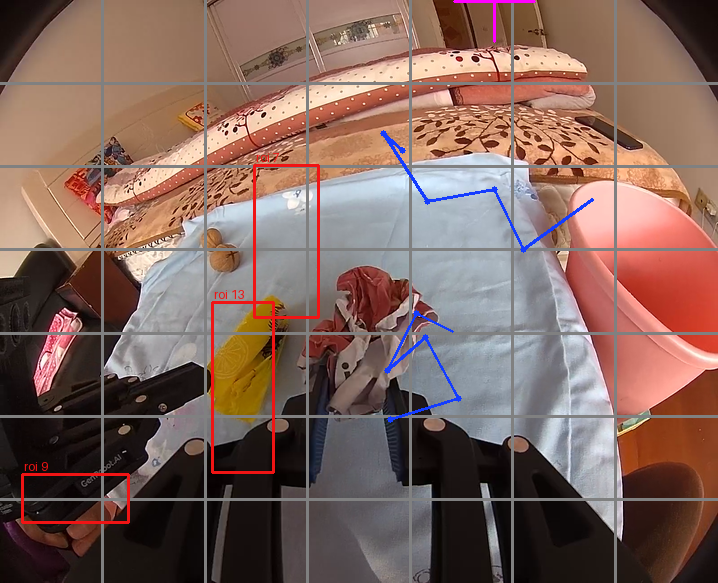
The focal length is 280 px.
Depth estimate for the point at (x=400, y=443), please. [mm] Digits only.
74
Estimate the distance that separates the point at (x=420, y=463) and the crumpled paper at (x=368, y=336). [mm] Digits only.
58
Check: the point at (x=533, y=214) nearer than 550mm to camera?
Yes.
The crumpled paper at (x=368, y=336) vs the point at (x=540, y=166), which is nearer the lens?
crumpled paper at (x=368, y=336)
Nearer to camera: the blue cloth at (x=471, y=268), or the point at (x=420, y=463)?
point at (x=420, y=463)
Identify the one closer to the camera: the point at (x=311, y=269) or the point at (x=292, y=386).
point at (x=292, y=386)
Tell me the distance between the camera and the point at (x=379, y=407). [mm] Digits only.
102
